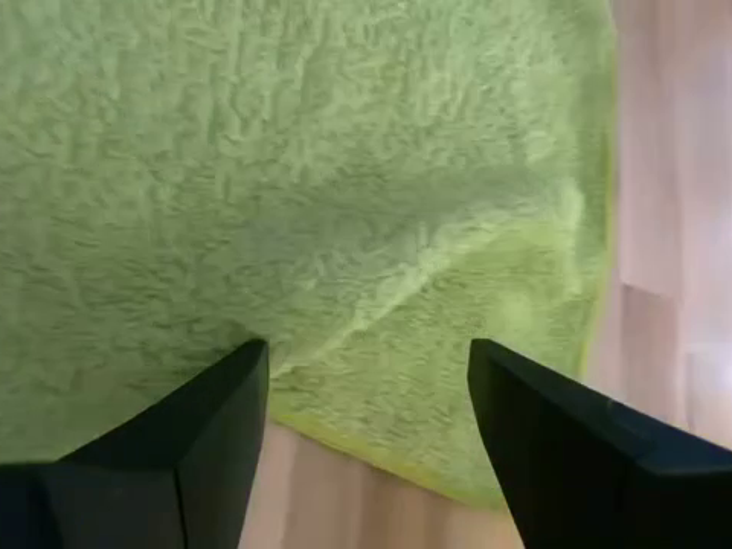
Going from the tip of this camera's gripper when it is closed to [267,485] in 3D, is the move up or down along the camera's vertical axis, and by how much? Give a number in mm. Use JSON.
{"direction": "down", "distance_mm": 36}

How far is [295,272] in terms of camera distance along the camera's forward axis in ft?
0.43

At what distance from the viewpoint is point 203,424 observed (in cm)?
6.6

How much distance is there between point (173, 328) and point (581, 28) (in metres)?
0.21

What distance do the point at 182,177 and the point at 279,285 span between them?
0.123 ft

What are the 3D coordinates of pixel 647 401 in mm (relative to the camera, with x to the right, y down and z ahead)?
(118, 54, 217)

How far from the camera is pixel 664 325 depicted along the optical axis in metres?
0.23

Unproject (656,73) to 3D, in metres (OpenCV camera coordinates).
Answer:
(0.152, -0.106, 0.273)

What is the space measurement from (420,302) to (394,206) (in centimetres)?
3.0

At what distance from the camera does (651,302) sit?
0.763ft

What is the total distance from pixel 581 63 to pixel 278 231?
6.39 inches

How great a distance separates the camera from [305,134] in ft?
0.46

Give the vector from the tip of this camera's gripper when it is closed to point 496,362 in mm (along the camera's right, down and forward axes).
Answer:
(22, -3, -16)

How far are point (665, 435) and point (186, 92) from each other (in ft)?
0.41

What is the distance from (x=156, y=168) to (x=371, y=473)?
103 mm

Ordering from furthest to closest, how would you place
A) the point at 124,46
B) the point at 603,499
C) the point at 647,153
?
1. the point at 647,153
2. the point at 124,46
3. the point at 603,499

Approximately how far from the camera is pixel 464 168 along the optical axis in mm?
170

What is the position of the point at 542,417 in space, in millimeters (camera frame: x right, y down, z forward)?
(27, 22, 78)

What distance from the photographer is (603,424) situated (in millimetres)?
69

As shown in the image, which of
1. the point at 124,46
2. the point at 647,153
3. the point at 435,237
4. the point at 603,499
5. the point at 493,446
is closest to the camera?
the point at 603,499

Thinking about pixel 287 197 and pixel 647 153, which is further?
pixel 647 153

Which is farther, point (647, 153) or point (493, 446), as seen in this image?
point (647, 153)

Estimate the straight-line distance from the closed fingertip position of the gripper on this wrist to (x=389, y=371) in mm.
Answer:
38

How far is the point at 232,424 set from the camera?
0.08m

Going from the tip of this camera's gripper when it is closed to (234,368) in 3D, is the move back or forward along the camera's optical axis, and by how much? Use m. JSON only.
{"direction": "back", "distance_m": 0.022}

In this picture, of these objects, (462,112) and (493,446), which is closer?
(493,446)

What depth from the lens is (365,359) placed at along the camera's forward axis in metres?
0.14
